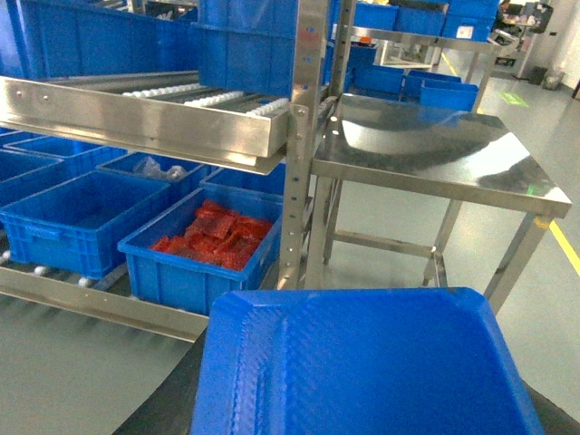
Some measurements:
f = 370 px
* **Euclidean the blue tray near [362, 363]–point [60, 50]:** 95 centimetres
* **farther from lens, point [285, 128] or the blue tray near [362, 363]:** point [285, 128]
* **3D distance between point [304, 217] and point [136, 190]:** 81 centimetres
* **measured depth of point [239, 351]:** 8 centimetres
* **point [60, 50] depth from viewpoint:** 77 centimetres
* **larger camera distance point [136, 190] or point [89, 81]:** point [136, 190]
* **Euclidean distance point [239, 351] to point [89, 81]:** 92 centimetres
